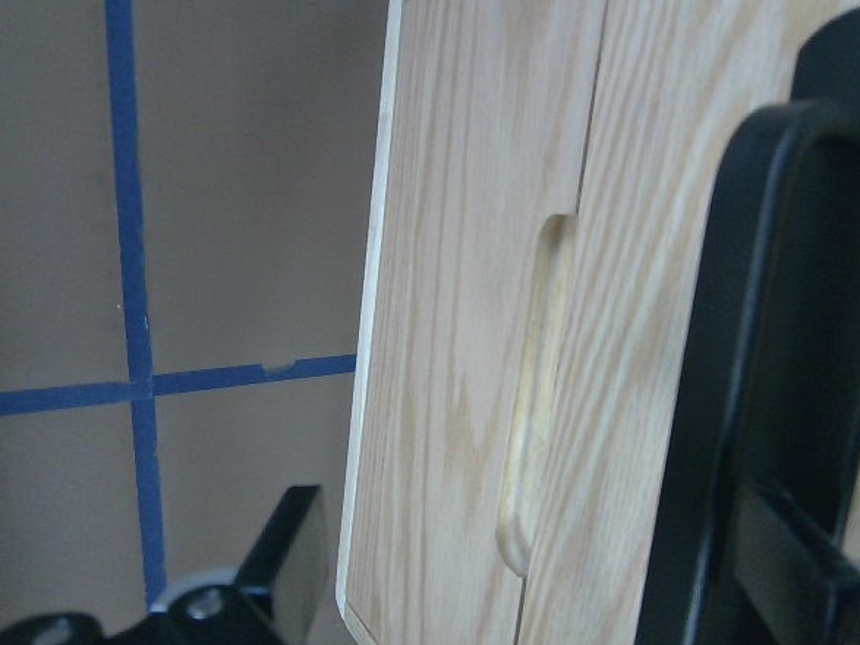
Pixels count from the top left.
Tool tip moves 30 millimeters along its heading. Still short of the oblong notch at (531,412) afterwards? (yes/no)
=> yes
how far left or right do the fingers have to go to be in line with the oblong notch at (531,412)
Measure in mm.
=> 4 millimeters right
